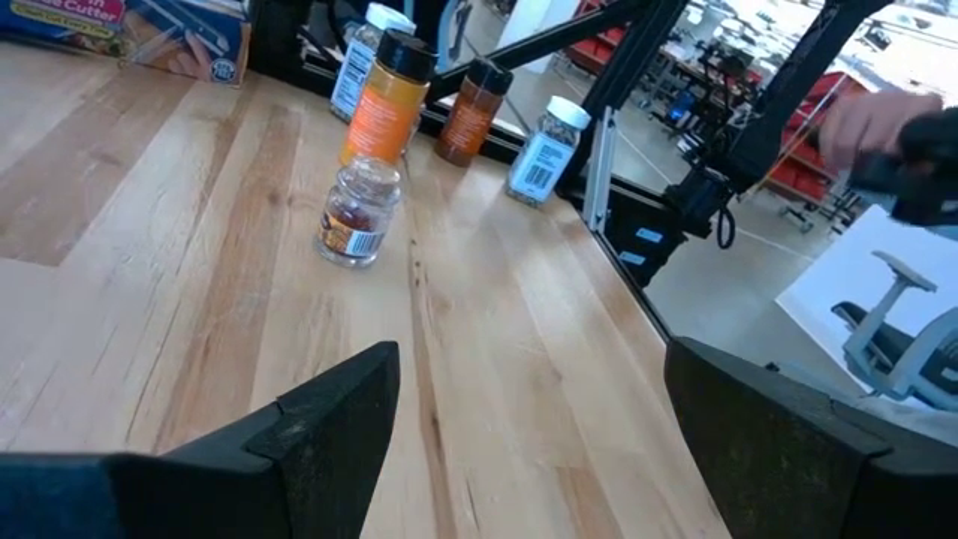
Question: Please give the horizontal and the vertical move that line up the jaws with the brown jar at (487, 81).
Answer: Left 0.7 centimeters and up 7.1 centimeters.

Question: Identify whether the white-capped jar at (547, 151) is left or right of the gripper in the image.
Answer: Right.

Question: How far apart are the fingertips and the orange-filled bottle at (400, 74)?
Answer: 31.2 centimeters.

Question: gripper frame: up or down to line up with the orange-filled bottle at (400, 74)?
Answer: Up.

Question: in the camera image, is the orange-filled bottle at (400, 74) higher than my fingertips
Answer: Yes.

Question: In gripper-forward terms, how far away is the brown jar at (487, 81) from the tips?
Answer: 41.7 centimeters.

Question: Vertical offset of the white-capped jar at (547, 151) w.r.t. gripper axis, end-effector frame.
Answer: Up 0.5 centimeters.

